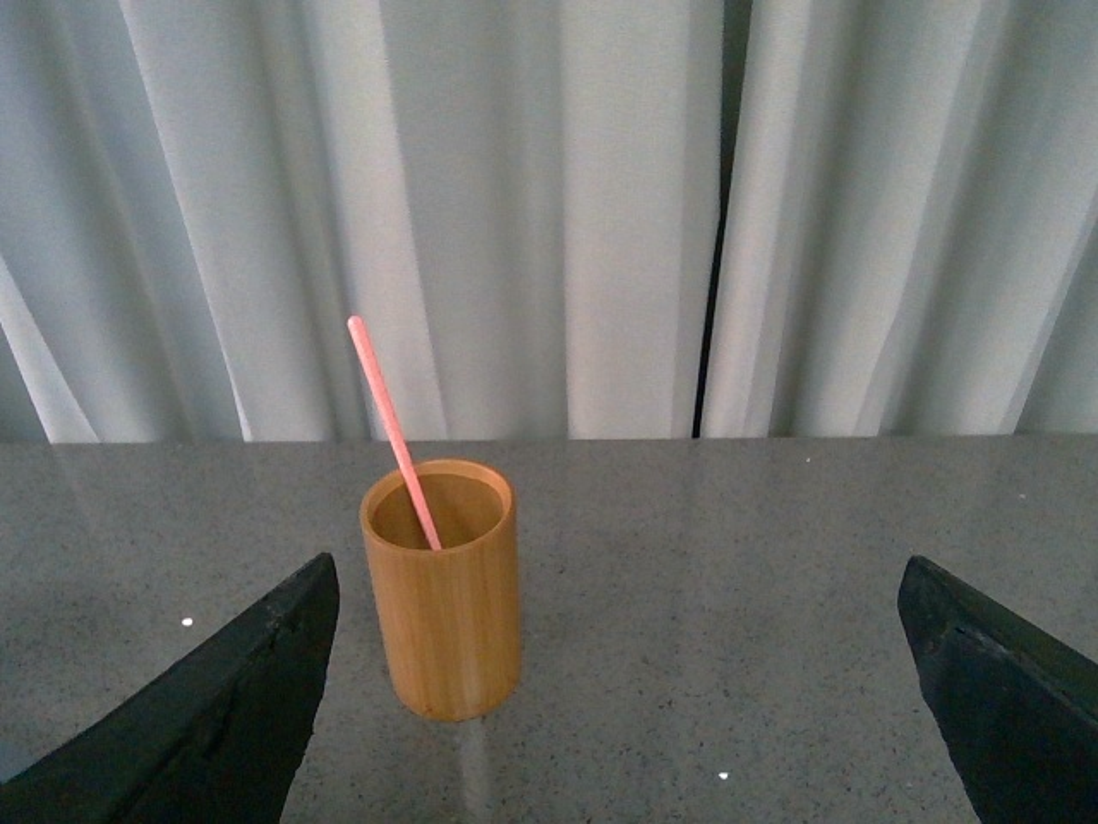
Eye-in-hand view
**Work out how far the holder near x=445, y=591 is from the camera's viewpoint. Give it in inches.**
Close to 13.3 inches.

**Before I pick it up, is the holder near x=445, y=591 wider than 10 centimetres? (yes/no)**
no

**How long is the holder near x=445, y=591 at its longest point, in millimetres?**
Approximately 147 millimetres.

